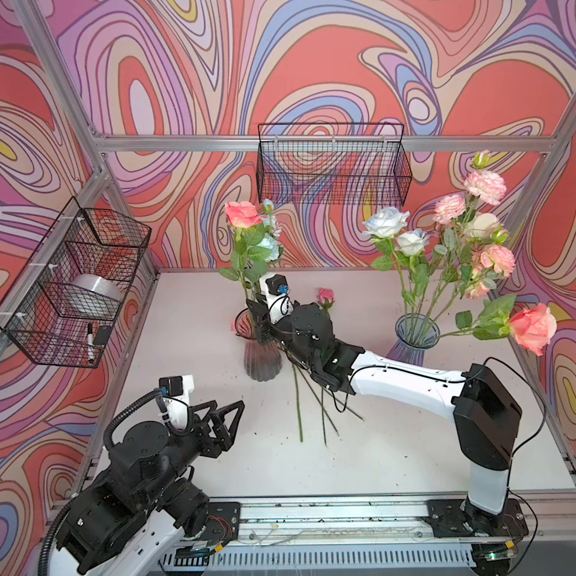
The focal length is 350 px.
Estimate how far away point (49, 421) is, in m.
0.772
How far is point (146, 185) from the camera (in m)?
1.015
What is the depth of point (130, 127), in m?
0.895
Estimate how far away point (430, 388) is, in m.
0.514
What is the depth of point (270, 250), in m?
0.755
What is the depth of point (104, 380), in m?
0.984
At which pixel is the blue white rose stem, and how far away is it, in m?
(410, 245), 0.744 m
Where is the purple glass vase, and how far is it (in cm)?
(415, 333), 84.6 cm
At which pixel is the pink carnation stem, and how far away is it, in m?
(457, 210), 0.699 m
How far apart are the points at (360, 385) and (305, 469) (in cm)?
35.8
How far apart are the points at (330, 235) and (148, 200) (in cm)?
57.9
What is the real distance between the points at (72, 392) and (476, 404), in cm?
87.4
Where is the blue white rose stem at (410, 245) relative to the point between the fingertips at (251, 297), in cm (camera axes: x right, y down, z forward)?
33.7, -11.0, -1.4
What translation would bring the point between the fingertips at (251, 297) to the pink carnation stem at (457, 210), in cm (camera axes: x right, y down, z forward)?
41.7, -17.2, -6.0
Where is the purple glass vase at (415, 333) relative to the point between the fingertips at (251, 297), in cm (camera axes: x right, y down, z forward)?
38.1, 8.5, 8.7
